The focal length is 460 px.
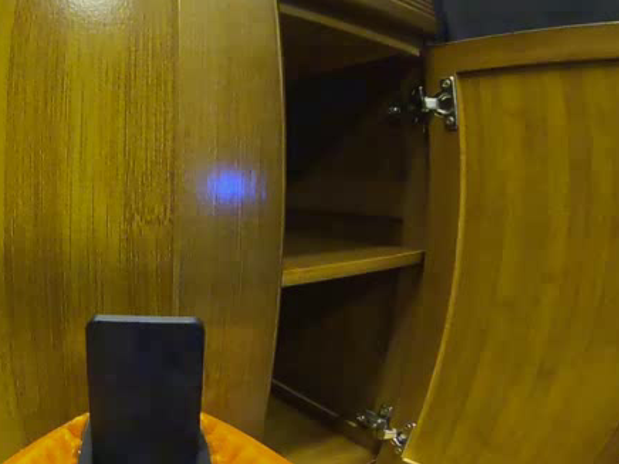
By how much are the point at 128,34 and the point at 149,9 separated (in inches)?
0.41

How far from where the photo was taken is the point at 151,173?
11.5 centimetres

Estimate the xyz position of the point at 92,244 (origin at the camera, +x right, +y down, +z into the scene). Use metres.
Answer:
(-0.059, 0.004, 0.114)

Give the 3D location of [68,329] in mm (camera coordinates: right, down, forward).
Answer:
(-67, 33, 114)

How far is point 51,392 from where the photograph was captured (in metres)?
0.113

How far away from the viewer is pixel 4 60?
0.095m

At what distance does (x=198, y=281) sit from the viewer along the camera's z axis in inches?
4.76

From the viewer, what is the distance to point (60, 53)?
0.100 metres

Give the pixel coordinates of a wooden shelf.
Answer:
[345, 257]

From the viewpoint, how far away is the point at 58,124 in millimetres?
104

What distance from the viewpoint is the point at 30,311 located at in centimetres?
10.8

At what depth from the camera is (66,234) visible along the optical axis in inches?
4.34
